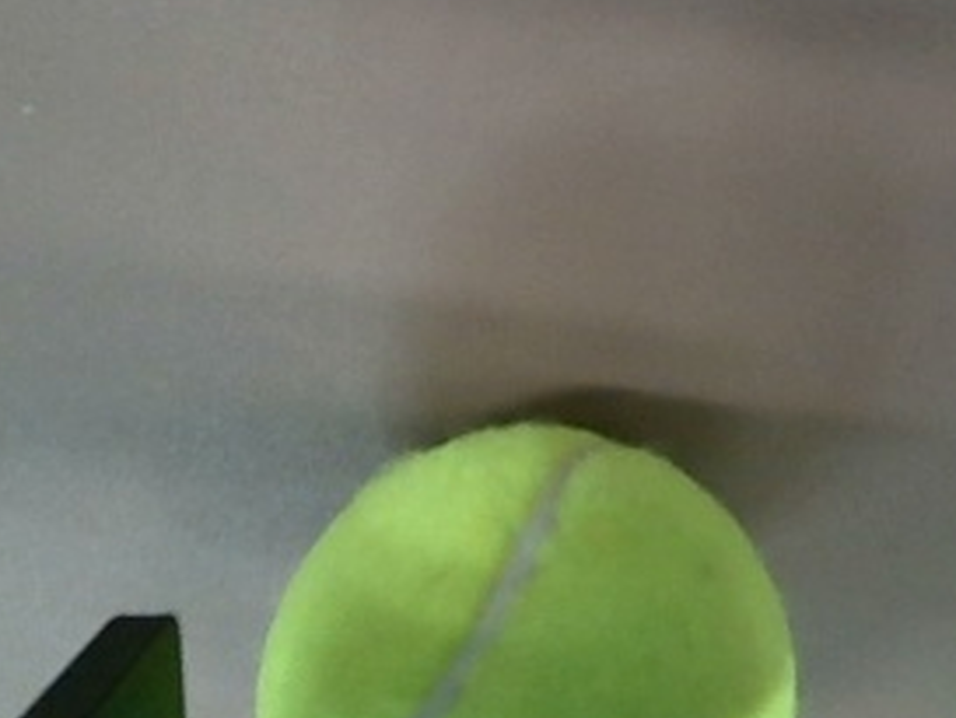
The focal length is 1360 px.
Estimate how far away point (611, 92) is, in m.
0.163
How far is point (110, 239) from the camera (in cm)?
17.4
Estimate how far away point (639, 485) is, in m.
0.159
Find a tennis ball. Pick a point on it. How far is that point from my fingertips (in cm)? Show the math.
Where the fingertips would meet: pixel (592, 653), depth ≈ 16.4 cm
Tennis ball: pixel (527, 716), depth ≈ 14.0 cm
Ahead = object depth − fingertip depth = 14.0 − 16.4 = -2.4 cm
Right of the fingertips ≈ -0.5 cm
Down from the fingertips ≈ -0.2 cm
Straight-line distance = √(ahead² + right² + down²) = √((-2.4)² + (-0.5)² + (-0.2)²) = 2.5 cm
